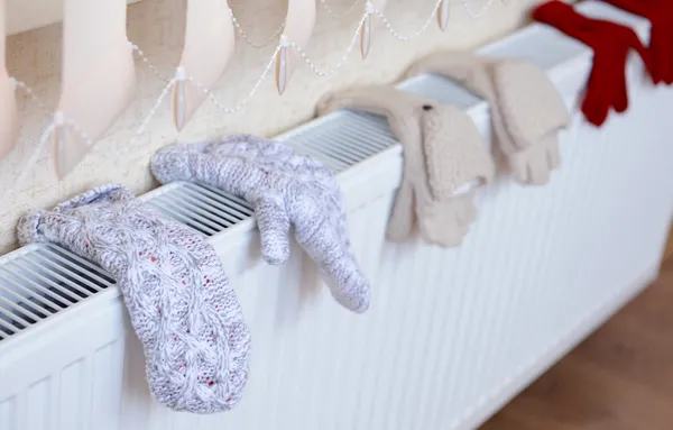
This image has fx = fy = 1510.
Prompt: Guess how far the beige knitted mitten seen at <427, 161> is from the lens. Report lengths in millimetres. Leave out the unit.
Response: 1555

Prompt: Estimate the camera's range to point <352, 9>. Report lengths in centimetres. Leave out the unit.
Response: 161.3

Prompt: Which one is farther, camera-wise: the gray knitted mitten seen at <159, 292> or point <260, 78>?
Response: point <260, 78>

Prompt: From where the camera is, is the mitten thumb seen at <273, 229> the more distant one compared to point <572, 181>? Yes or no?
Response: no

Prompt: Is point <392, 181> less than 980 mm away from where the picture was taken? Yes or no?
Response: no

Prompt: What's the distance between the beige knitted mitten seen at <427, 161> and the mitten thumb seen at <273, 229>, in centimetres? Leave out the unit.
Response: 25.8

